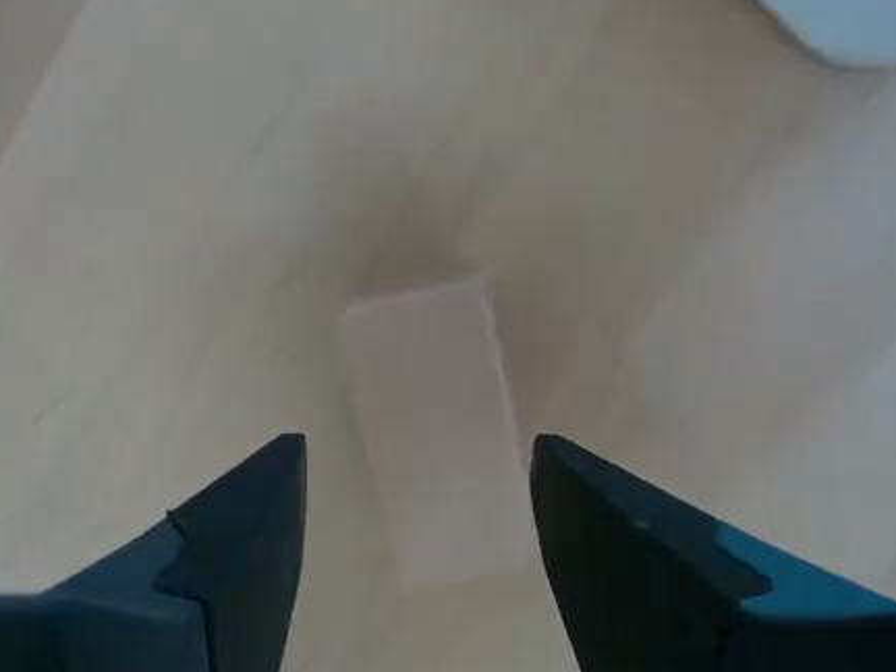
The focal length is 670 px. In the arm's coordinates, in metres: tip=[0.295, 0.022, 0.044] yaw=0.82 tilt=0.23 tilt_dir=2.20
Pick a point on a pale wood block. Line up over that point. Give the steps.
Pale wood block: at (432, 438)
Spot straight below the gripper: (392, 423)
Offset right in the picture ~ 0.008 m
Offset up in the picture ~ -0.003 m
Picture right, in the arm's axes = (cos(yaw), sin(yaw)) = (cos(0.82), sin(0.82)) = (0.682, 0.731)
Picture up, in the arm's axes = (-sin(yaw), cos(yaw)) = (-0.731, 0.682)
Move = offset right * picture right + offset up * picture up = 0.008 * (0.682, 0.731) + (-0.003) * (-0.731, 0.682) = (0.008, 0.004) m
Goal = tip + move = (0.295, 0.022) + (0.008, 0.004) = (0.303, 0.026) m
Distance to move = sqrt(0.008**2 + 0.004**2) = 0.009 m
Already lined up (within 0.02 m)? 0.009 < 0.02, so yes
